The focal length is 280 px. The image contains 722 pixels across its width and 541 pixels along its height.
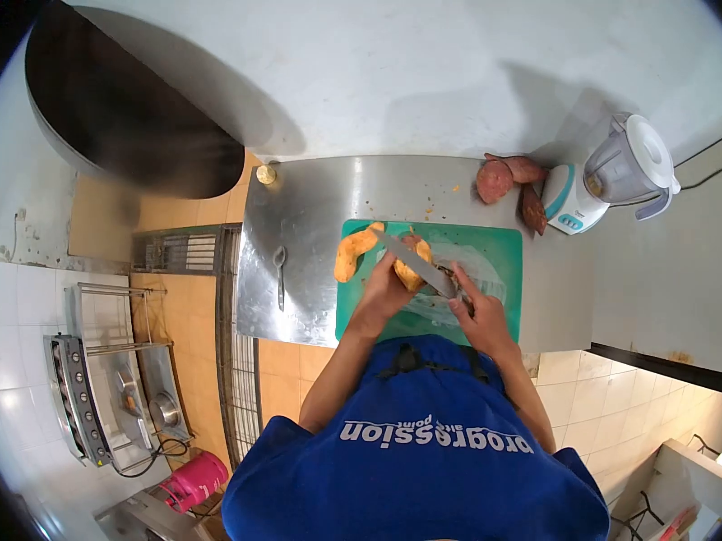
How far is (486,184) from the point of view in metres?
0.572

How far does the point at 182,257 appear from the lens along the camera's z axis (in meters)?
1.956

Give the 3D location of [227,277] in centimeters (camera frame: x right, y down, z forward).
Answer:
(-87.9, 4.3, 167.2)

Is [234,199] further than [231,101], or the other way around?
[234,199]

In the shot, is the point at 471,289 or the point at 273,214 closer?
the point at 471,289

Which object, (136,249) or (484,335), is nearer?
(484,335)

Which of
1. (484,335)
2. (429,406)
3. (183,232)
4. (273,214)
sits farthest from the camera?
(183,232)

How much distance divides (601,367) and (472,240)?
1.615 meters

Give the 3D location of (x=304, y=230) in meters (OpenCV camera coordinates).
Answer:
(-0.149, -0.105, 0.718)

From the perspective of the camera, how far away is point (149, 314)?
160.5 cm

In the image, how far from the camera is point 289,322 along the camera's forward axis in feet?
2.323

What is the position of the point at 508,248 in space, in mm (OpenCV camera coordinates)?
(355, -54, 603)

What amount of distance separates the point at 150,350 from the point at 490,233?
229.2cm

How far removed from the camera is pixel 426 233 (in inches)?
25.25

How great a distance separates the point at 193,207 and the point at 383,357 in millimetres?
1982

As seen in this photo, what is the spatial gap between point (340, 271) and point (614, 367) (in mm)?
1998

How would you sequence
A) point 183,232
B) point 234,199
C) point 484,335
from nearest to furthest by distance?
point 484,335 < point 234,199 < point 183,232

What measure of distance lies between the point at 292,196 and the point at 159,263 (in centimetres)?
209.4

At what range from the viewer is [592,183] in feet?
1.395

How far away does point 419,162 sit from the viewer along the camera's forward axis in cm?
158.0

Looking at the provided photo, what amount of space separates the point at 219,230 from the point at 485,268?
5.567 feet

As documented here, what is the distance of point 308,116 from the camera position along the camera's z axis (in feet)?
1.723

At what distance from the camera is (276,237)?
733 millimetres
